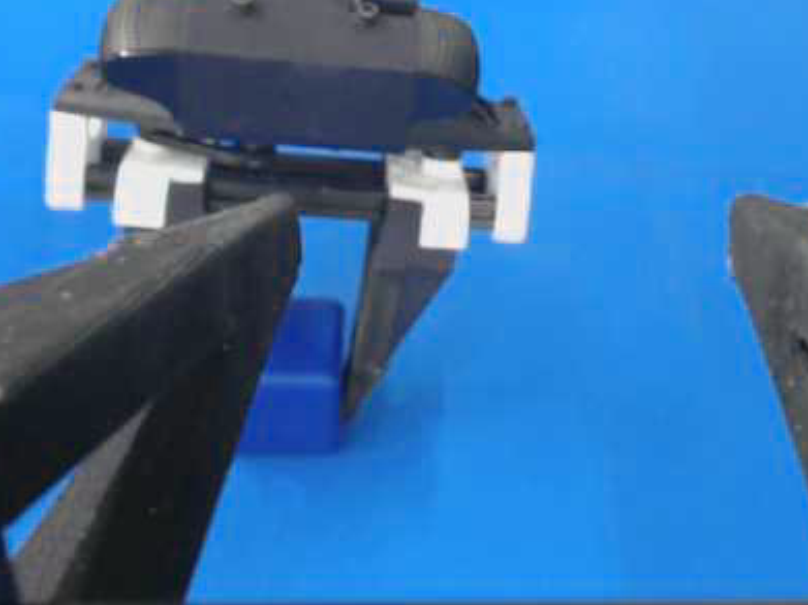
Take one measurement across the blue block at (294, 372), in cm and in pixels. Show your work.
True span ~ 5.2 cm
Endpoints: (290, 453), (299, 299)
Span in the image = sqrt((299 - 290)**2 + (453 - 299)**2) = 154 px
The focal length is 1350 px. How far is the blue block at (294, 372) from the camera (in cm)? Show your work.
Distance = focal length * true span / span in the image = 1350 * 5.2 / 154 = 45.6 cm
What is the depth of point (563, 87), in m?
0.626
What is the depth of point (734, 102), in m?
0.631
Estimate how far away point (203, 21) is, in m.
0.335
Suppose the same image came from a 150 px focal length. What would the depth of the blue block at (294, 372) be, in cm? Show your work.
Distance = focal length * true span / span in the image = 150 * 5.2 / 154 = 5.1 cm
